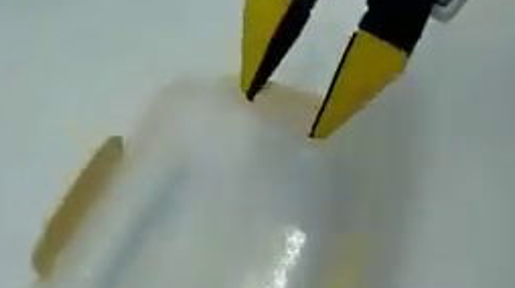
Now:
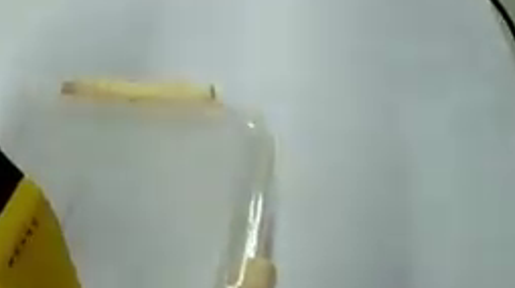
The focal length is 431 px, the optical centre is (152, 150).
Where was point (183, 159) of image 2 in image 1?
[281, 167]
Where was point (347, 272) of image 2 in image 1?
out of view
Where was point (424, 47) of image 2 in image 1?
[496, 126]
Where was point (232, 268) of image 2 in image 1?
[304, 270]
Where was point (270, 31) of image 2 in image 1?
hidden
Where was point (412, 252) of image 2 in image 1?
out of view
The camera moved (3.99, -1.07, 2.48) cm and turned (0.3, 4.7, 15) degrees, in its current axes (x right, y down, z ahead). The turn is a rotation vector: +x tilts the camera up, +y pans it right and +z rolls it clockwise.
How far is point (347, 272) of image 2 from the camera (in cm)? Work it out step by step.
Match in image 1: out of view, so can't triangulate
Depth ≈ 17.6 cm
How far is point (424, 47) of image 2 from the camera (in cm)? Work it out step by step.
Match in image 1: (496, 126)
Lens distortion: too large to triangulate
Depth ≈ 22.3 cm
